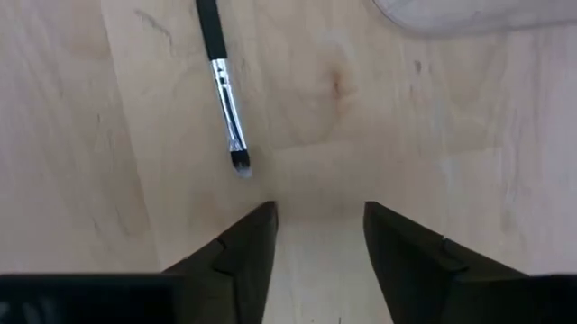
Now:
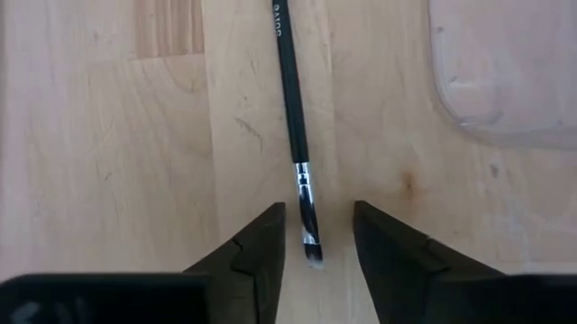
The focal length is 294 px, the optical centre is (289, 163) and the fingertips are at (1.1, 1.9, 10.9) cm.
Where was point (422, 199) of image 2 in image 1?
[350, 98]
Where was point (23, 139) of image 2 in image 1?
out of view
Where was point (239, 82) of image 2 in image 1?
out of view
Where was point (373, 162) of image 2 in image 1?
[299, 62]
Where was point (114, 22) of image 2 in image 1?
out of view
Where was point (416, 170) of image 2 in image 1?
[344, 69]
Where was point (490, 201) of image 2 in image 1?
[415, 98]
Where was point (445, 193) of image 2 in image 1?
[373, 92]
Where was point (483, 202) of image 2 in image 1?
[408, 100]
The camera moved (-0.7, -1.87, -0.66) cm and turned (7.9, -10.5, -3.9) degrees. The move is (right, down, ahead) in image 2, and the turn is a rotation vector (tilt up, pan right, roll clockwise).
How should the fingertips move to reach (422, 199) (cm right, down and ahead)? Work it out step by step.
Match in image 1: (350, 98)
Lens distortion: small
With the camera's turn undone = (350, 98) rotated by (-7.9, 10.5, 3.9) degrees = (410, 143)
Shift in y = 143 - 199 = -56 px
Pixels from centre = 143 - 163 = -20 px
Depth = (focal length × move down - pixels from centre × move ahead) / shift = (294 × (-1.87) - (-20) × (-0.66)) / (-56) = (-549.78 - 13.2) / (-56) = -562.98 / (-56) = 10.1 cm
Right of the camera = (x - centre x) × depth / focal length = (422 - 289) × 10.1 / 294 = 4.6 cm
Down from the camera = (y - centre y) × depth / focal length = (199 - 163) × 10.1 / 294 = 1.2 cm
From the fingertips = (right, down, depth) - fingertips = (4.6, 1.2, 10.1) - (1.1, 1.9, 10.9) = (3.5, -0.7, -0.8) cm
Is that point where the fingertips would close? maybe
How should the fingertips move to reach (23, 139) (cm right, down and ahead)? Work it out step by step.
Match in image 1: out of view, so can't triangulate
Depth by eye ≈ 11.1 cm
Right of the camera ≈ -10.2 cm
Down from the camera ≈ -1.0 cm
From the fingertips = (right, down, depth) - fingertips = (-10.2, -1.0, 11.1) - (1.1, 1.9, 10.9) = (-11.3, -2.9, 0.2) cm
Is that point where the fingertips would close? no
